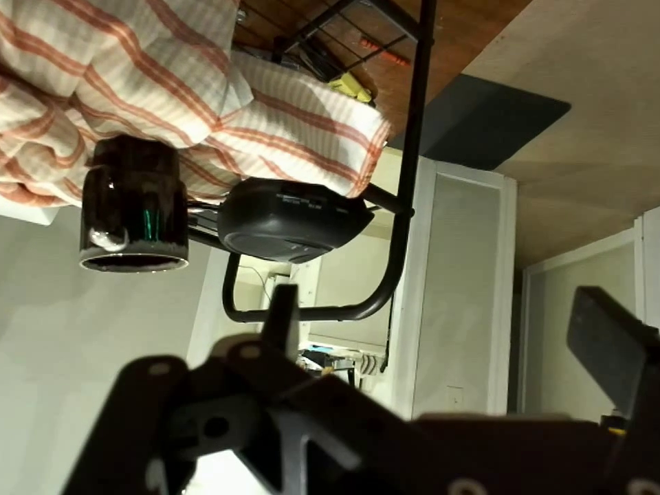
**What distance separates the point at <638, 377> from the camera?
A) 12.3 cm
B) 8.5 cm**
A) 12.3 cm

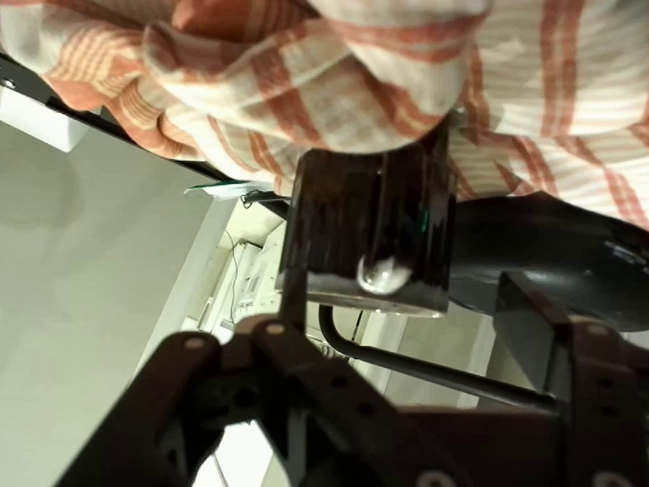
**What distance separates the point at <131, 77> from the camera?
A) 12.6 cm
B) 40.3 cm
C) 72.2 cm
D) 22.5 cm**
D) 22.5 cm

